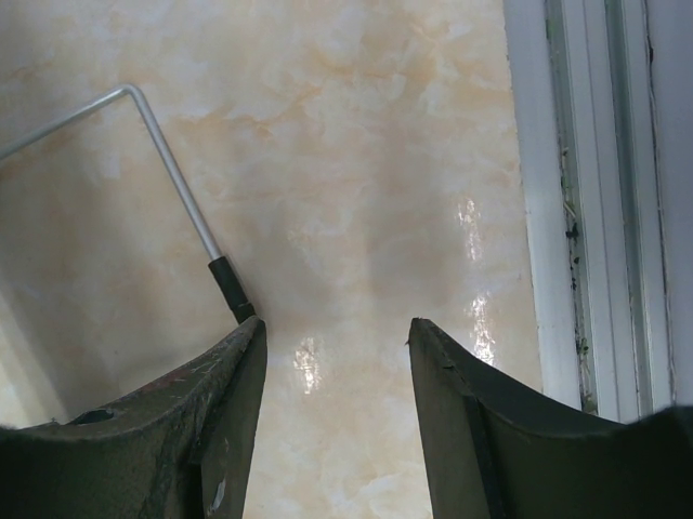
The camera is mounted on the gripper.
In terms of distance to the camera, which is greater: point (550, 268) or point (657, 344)?
Answer: For point (550, 268) versus point (657, 344), the deeper object is point (657, 344).
Estimate depth: point (409, 404).
Answer: The picture puts point (409, 404) at a depth of 238 mm.
Looking at this photo, what's the depth of point (628, 382)?
Answer: The distance between the lens and point (628, 382) is 243 mm.
